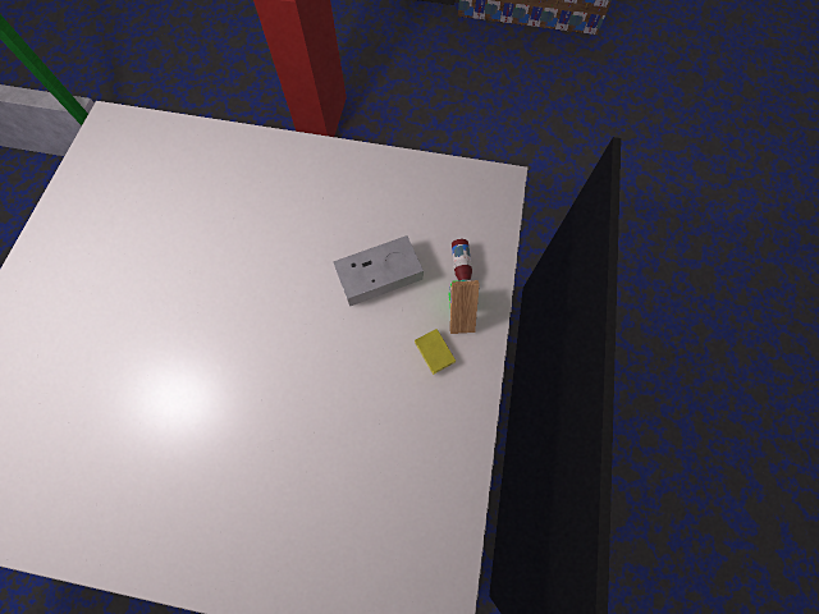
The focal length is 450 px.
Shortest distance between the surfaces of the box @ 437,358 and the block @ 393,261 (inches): 5.4 inches
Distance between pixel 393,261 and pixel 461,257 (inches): 6.6 inches
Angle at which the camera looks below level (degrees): 69 degrees
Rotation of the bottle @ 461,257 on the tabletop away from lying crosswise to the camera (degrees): 86 degrees
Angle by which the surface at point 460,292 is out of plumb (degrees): 30 degrees
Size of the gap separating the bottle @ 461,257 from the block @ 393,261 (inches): 3.1 inches
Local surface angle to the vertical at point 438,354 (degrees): 90 degrees
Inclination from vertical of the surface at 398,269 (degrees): 84 degrees
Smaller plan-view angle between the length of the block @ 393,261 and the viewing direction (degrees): 68 degrees
